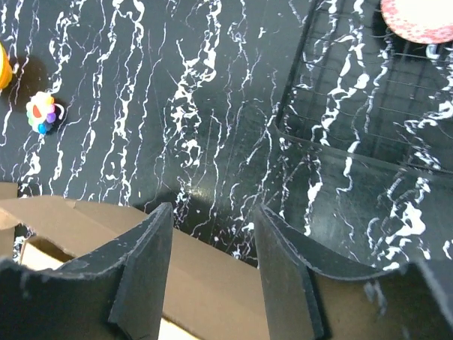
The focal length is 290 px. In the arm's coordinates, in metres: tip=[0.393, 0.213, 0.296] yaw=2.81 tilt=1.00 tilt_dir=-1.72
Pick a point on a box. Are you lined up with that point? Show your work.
Box: at (214, 295)
Where the gripper would land if it went straight down: (269, 203)
Error right in the picture ≈ -0.036 m
Error up in the picture ≈ -0.082 m
Picture right, in the arm's axes = (cos(yaw), sin(yaw)) = (cos(2.81), sin(2.81)) = (-0.946, 0.326)
Picture up, in the arm's axes = (-sin(yaw), cos(yaw)) = (-0.326, -0.946)
Move = error right * picture right + error up * picture up = -0.036 * (-0.946, 0.326) + (-0.082) * (-0.326, -0.946) = (0.061, 0.066) m
New position = tip + move = (0.393, 0.213) + (0.061, 0.066) = (0.454, 0.279) m
Distance to move = sqrt(0.061^2 + 0.066^2) = 0.090 m
Lined up (within 0.02 m)? 0.090 >= 0.02, so no
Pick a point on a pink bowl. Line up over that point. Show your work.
Pink bowl: at (417, 13)
Where the gripper would land if it went straight down: (269, 203)
Error right in the picture ≈ 0.179 m
Error up in the picture ≈ 0.214 m
Picture right, in the arm's axes = (cos(yaw), sin(yaw)) = (cos(2.81), sin(2.81)) = (-0.946, 0.326)
Picture up, in the arm's axes = (-sin(yaw), cos(yaw)) = (-0.326, -0.946)
Move = error right * picture right + error up * picture up = 0.179 * (-0.946, 0.326) + 0.214 * (-0.326, -0.946) = (-0.239, -0.144) m
New position = tip + move = (0.393, 0.213) + (-0.239, -0.144) = (0.154, 0.069) m
Distance to move = sqrt((-0.239)^2 + (-0.144)^2) = 0.279 m
Lined up to begin with (within 0.02 m)? 0.279 >= 0.02, so no
